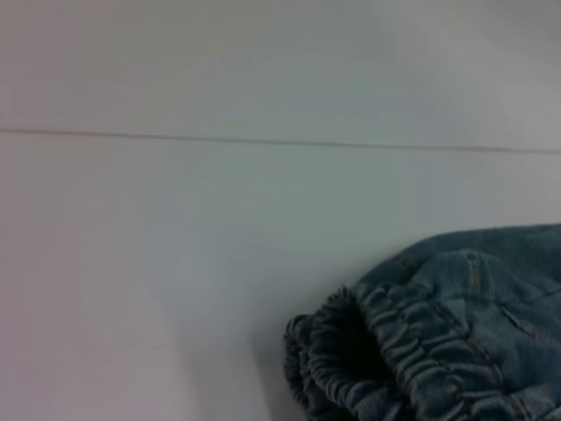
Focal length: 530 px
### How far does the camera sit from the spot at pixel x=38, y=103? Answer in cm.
35.5

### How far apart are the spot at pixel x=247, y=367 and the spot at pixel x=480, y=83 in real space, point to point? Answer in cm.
47.0

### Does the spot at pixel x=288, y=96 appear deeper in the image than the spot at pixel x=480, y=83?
no

